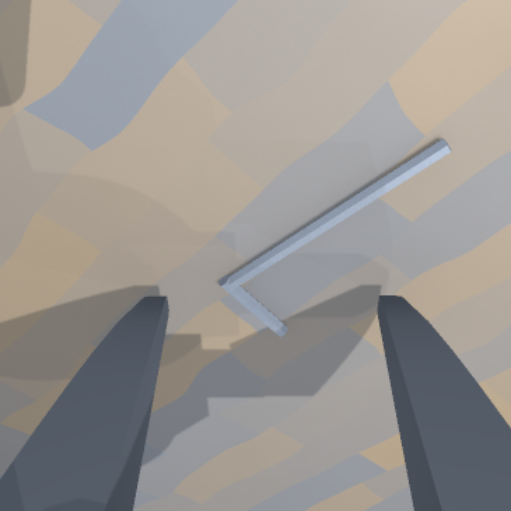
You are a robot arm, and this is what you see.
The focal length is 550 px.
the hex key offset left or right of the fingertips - right by 0.013 meters
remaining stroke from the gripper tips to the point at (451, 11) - 0.007 meters
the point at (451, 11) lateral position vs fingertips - right by 0.039 meters
